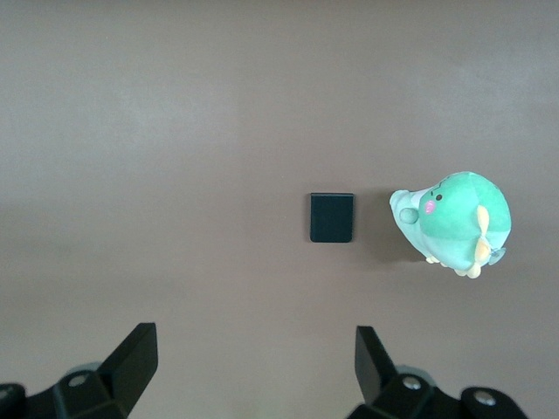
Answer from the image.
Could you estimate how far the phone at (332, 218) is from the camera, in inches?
Roughly 22.6 inches.
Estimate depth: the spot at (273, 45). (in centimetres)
Maybe 54.3 centimetres.
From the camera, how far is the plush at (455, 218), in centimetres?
Approximately 40.0 centimetres.
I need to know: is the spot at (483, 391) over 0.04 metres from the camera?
yes
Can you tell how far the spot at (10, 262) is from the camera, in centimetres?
Estimated at 62.7 centimetres.
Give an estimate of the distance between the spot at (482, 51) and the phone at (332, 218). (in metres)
The distance is about 0.355 metres.
